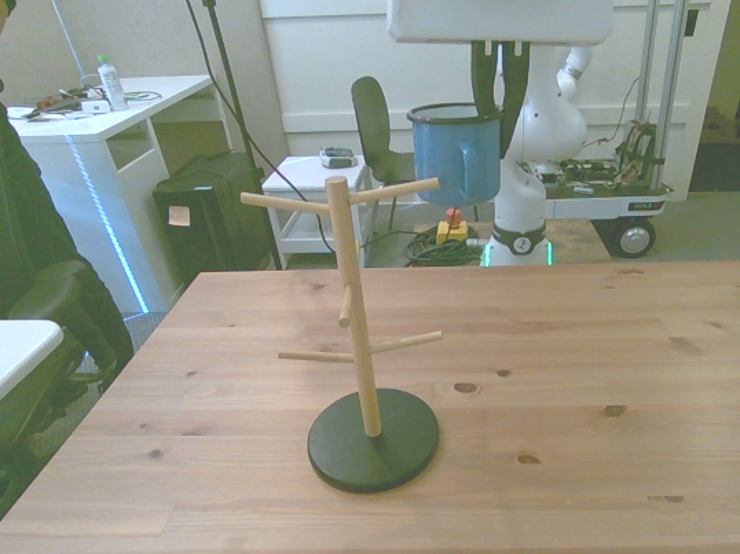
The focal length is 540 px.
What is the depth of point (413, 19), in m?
0.452
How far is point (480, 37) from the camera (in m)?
0.467
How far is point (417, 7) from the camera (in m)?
0.450
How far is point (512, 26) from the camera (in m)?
0.466
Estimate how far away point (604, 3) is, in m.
0.472
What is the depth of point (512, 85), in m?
0.489
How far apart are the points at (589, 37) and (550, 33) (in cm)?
3.6
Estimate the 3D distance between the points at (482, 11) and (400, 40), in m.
0.073
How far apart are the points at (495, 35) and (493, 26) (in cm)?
0.7
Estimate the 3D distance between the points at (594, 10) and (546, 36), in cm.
4.7
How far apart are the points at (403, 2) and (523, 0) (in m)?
0.103
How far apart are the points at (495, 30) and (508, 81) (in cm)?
4.3
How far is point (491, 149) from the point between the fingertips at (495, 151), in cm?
1.4
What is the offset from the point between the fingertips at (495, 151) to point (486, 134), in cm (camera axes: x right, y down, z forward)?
-1.0, -1.4, -0.9
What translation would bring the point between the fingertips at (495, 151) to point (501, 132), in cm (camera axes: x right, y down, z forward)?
0.3, -1.3, -1.6
